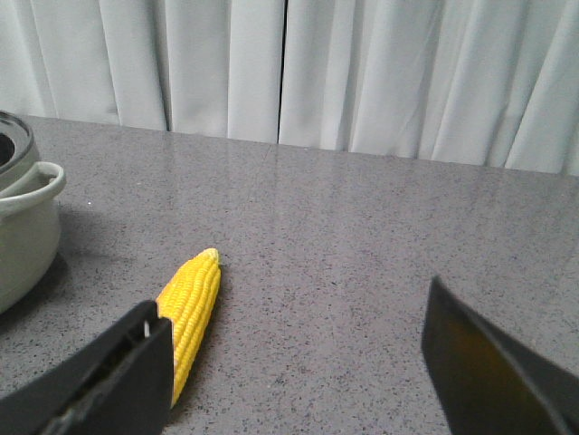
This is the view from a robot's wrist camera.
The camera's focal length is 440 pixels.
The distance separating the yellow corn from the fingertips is 11 inches.
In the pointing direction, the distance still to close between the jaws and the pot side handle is 11 inches.
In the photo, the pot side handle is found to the left of the gripper.
